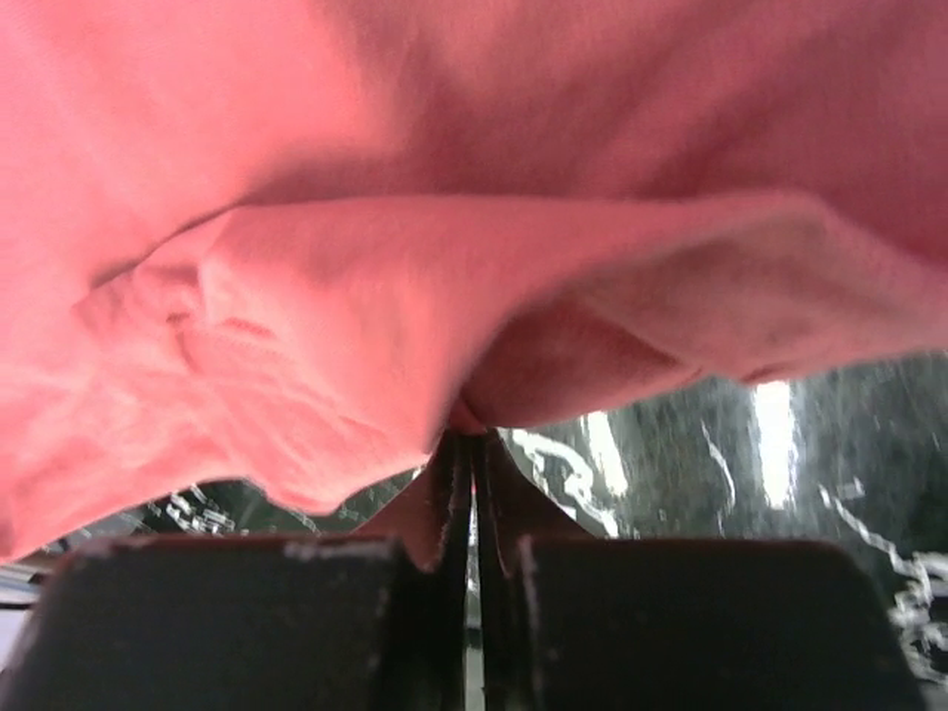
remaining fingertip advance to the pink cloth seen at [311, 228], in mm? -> 25 millimeters
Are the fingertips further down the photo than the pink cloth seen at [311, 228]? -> yes
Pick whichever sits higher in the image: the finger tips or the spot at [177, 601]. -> the finger tips
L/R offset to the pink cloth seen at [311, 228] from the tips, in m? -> left 0.036 meters
